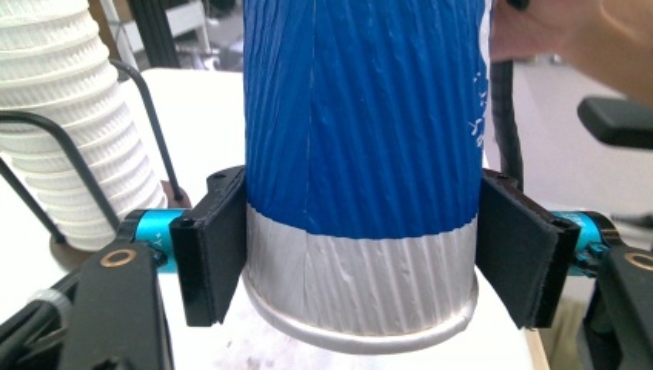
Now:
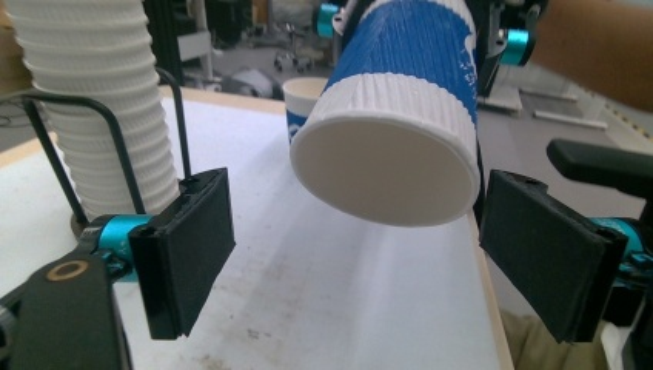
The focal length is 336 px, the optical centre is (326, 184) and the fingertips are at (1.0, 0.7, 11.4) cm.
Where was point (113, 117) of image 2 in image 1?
[62, 132]
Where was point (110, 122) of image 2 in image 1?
[59, 138]
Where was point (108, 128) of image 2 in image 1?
[59, 145]
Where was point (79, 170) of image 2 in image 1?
[41, 192]
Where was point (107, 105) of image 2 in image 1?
[52, 118]
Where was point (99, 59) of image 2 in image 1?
[30, 62]
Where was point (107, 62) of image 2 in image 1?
[41, 65]
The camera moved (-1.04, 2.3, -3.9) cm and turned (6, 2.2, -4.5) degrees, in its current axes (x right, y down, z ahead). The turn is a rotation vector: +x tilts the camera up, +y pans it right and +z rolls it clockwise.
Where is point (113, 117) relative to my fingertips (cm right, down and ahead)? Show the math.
In image 1: (62, 132)
Lens distortion: small
Without the rotation = (62, 132) rotated by (-6, -2.2, 4.5) degrees = (48, 145)
Shift in x = 48 − 113 = -65 px
Pixels from centre = 48 − 326 = -278 px
Depth = (focal length × move right − pixels from centre × move ahead) ÷ shift = (336 × (-1.04) − (-278) × (-3.9)) ÷ (-65) = (-349.44 − 1084.2) ÷ (-65) = -1433.64 ÷ (-65) = 22.1 cm
Right of the camera ≈ -14.2 cm
Down from the camera ≈ -4.4 cm
From the fingertips = (right, down, depth) − fingertips = (-14.2, -4.4, 22.1) − (1.0, 0.7, 11.4) = (-15.2, -5.1, 10.7) cm
Between the fingers? no
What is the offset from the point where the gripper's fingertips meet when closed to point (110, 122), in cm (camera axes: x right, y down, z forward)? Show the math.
In image 1: (59, 138)
Lens distortion: small
Without the rotation = (59, 138) rotated by (-6, -2.2, 4.5) degrees = (44, 151)
Shift in x = 44 − 110 = -66 px
Pixels from centre = 44 − 326 = -282 px
Depth = (focal length × move right − pixels from centre × move ahead) ÷ shift = (336 × (-1.04) − (-282) × (-3.9)) ÷ (-66) = (-349.44 − 1099.8) ÷ (-66) = -1449.24 ÷ (-66) = 22.0 cm
Right of the camera ≈ -14.4 cm
Down from the camera ≈ -4.1 cm
From the fingertips = (right, down, depth) − fingertips = (-14.4, -4.1, 22.0) − (1.0, 0.7, 11.4) = (-15.4, -4.8, 10.6) cm
Between the fingers? no
